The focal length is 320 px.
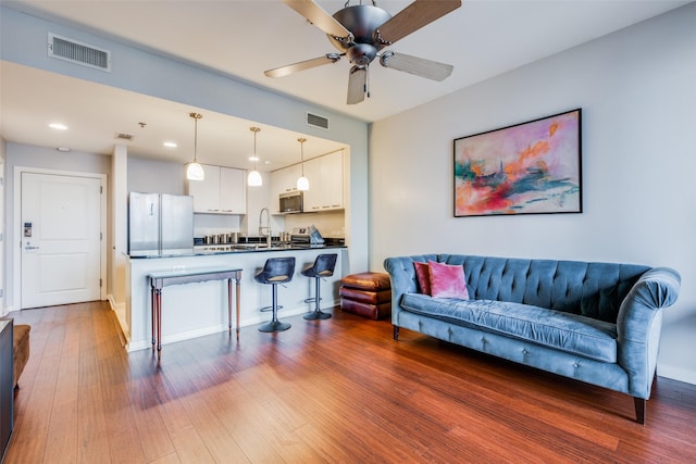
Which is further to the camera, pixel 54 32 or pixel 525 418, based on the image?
pixel 54 32

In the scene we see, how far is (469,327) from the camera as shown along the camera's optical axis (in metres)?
2.74

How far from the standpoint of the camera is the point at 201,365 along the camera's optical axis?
277 centimetres

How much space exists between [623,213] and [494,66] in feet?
6.09

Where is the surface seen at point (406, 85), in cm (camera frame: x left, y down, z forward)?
(-67, -168, 363)

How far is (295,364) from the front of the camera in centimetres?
277

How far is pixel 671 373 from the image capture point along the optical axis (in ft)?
8.23

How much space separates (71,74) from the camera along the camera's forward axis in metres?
2.59

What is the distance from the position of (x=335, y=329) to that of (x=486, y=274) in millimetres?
1789

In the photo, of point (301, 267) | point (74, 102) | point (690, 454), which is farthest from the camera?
point (301, 267)

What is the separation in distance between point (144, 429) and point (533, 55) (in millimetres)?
4344

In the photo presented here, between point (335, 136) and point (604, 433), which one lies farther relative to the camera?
point (335, 136)

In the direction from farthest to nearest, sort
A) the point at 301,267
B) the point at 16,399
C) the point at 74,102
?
1. the point at 301,267
2. the point at 74,102
3. the point at 16,399

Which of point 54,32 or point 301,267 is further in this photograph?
point 301,267

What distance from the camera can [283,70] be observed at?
233 centimetres

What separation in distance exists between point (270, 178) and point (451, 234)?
14.8ft

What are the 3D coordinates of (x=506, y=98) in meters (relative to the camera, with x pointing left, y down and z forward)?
(-1.71, -1.44, 3.43)

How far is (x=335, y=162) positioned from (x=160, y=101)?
2.57 metres

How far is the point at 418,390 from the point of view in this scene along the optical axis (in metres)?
2.34

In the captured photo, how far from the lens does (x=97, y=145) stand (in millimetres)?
4688

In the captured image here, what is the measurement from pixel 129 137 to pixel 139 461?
4.16 meters

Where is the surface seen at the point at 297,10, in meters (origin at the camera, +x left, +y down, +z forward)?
(0.26, -1.15, 1.65)

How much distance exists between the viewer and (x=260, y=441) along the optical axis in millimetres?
1783
